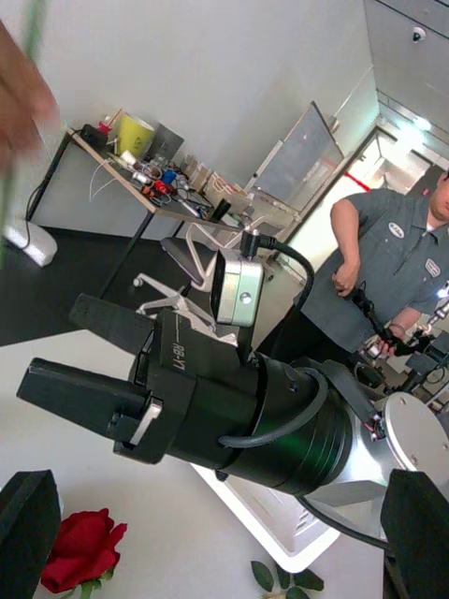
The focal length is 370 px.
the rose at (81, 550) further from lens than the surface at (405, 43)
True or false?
False.

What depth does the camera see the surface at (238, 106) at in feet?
That's 9.8 ft.

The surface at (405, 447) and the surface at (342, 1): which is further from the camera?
Farther: the surface at (342, 1)

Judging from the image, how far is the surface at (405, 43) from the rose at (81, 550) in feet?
Around 15.0 ft.

